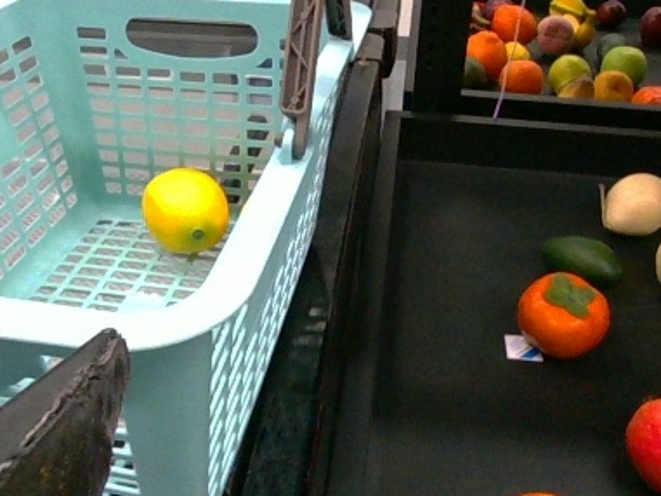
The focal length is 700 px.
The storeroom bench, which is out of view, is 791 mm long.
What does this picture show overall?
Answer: A light teal plastic basket holding a yellow fruit stands beside a black display with various fruits in it.
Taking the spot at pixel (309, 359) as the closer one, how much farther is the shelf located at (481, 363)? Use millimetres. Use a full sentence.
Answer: The depth gap between the spot at pixel (309, 359) and the farther shelf located at (481, 363) is 210mm.
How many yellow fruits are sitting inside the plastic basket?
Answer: One
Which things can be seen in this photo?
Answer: Plastic basket, assorted fruit, black bin, dark gripper
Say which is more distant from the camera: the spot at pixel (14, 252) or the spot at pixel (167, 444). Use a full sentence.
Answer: Of the spot at pixel (14, 252) and the spot at pixel (167, 444), the camera is farther from the spot at pixel (14, 252).
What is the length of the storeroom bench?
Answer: The storeroom bench is 791 mm long.
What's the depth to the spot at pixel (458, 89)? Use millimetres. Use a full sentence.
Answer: Relative to the camera, the spot at pixel (458, 89) sits at a depth of 989mm.
